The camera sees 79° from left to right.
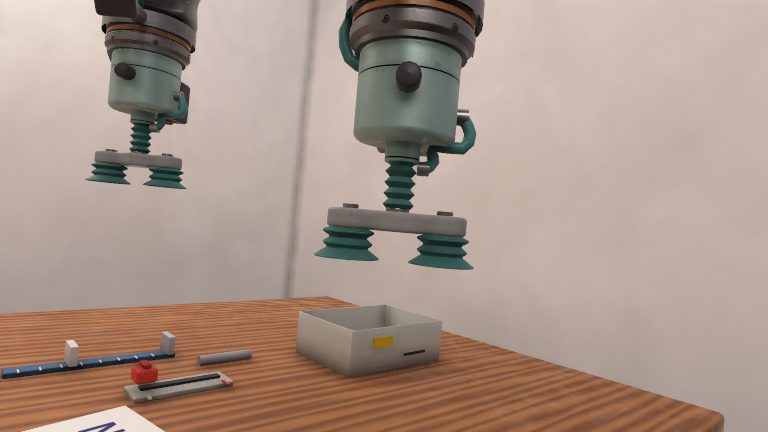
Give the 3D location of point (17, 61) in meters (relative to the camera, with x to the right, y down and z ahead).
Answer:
(-1.048, -0.442, 1.331)

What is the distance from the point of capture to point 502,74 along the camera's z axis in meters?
1.275

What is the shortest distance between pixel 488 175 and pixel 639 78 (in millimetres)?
424

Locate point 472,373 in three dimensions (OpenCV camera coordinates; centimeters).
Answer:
(15.5, 27.5, 81.4)

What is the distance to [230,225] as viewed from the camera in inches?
70.43

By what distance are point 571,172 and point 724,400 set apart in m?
0.543

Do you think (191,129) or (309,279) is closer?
(191,129)

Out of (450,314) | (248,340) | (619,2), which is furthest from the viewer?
(450,314)

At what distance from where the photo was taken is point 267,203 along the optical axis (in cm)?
189.1

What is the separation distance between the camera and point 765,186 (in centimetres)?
84.5

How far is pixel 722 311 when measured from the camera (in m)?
0.878

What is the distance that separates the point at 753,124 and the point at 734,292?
314mm

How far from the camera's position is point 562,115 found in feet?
3.739

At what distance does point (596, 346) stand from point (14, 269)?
5.195 ft

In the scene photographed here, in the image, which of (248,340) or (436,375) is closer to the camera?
(436,375)

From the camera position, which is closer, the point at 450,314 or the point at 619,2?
the point at 619,2

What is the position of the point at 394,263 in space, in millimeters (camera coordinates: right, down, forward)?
(34, 156, 1526)

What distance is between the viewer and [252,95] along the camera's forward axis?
1824mm

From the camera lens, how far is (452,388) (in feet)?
2.390

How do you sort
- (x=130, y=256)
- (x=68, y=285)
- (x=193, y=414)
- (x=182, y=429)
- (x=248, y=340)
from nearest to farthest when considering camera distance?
(x=182, y=429) → (x=193, y=414) → (x=248, y=340) → (x=68, y=285) → (x=130, y=256)

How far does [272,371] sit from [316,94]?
1420 millimetres

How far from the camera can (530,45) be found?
121.9cm

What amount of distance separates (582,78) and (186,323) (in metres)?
1.058
